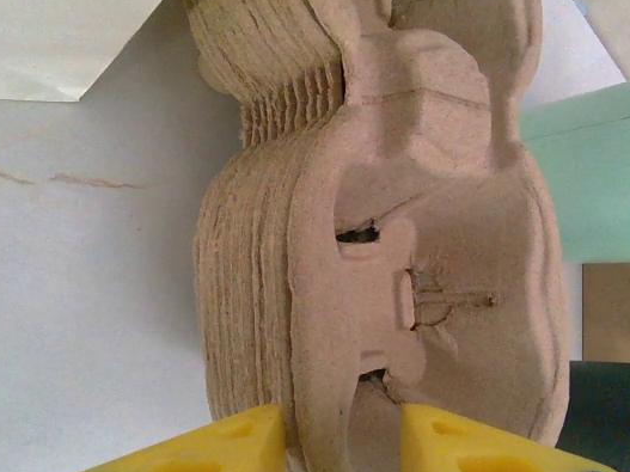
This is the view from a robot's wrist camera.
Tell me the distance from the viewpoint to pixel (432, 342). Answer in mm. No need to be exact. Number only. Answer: 158
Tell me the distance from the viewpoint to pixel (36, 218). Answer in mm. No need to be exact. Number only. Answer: 137
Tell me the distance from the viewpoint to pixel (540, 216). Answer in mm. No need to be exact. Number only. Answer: 145
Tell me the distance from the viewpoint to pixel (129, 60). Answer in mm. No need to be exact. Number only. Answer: 156
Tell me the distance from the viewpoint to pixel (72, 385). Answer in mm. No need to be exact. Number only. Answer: 139
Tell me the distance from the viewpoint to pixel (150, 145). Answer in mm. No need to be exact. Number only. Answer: 158
